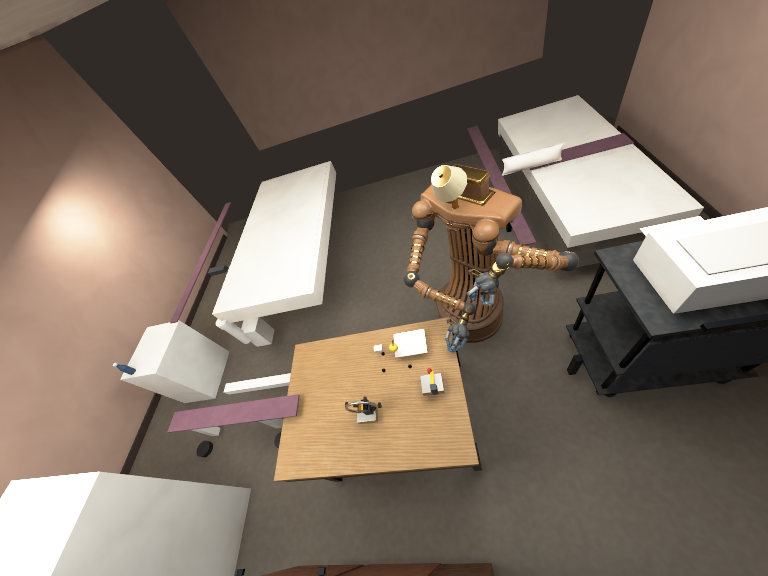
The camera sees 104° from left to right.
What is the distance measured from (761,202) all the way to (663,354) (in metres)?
2.011

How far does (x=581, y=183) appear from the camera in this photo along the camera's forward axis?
2.649m

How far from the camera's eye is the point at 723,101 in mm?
2534

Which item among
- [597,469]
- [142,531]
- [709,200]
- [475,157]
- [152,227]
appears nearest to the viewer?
[142,531]

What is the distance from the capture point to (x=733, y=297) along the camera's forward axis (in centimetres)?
136.4

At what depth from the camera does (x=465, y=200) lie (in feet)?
6.200

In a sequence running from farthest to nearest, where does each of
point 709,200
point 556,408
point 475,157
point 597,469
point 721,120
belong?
point 475,157 → point 709,200 → point 721,120 → point 556,408 → point 597,469

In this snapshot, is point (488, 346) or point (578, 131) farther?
point (578, 131)

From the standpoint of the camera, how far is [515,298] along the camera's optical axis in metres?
2.924

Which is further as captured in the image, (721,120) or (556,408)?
(721,120)

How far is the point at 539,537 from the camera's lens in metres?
1.901

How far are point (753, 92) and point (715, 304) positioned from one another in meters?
2.232

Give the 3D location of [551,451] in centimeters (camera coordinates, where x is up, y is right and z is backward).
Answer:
(-117.3, 120.1, -214.1)

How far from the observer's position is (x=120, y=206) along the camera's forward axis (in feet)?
11.323

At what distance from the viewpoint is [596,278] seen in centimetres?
192.0

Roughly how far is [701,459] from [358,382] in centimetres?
224.5

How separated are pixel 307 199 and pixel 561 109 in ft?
10.085

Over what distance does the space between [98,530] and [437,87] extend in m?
7.455

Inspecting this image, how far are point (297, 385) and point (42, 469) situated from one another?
2.298m

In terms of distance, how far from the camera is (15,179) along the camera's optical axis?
2.608 m

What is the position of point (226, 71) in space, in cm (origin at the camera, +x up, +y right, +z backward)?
(415.6, -302.3, -573.0)

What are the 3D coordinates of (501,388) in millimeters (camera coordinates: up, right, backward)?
(-835, 976, -2480)

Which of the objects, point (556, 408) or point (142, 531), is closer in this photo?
point (142, 531)
